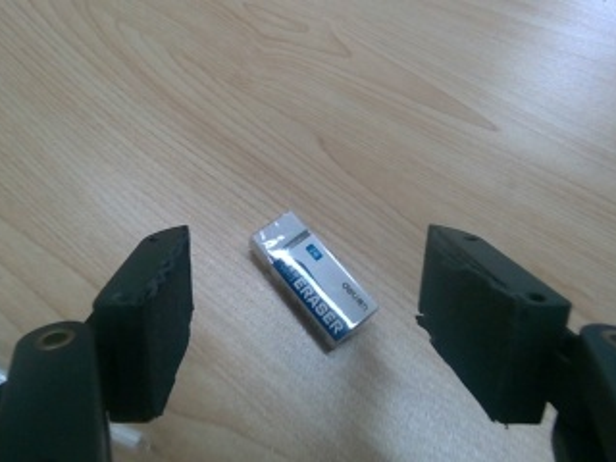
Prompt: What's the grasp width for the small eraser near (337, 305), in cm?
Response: 1.8 centimetres

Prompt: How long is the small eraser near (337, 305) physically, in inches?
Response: 1.7 inches

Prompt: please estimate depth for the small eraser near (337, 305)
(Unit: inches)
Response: 5.0 inches

